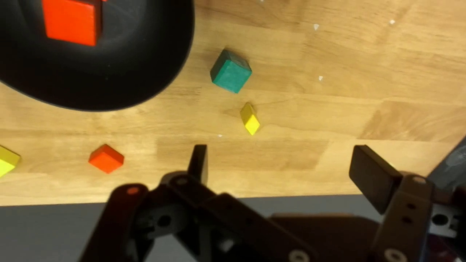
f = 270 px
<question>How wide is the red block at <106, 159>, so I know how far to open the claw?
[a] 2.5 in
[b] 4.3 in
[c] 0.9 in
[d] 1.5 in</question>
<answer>[d]</answer>
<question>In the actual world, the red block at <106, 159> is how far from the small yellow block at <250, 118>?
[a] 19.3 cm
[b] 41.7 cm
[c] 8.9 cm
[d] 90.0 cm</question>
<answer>[a]</answer>
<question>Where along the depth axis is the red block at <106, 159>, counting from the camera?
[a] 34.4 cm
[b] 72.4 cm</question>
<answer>[a]</answer>
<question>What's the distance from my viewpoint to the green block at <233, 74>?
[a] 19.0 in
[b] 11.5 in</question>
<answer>[b]</answer>
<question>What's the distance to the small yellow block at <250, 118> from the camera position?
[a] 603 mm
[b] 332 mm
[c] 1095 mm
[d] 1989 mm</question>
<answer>[b]</answer>
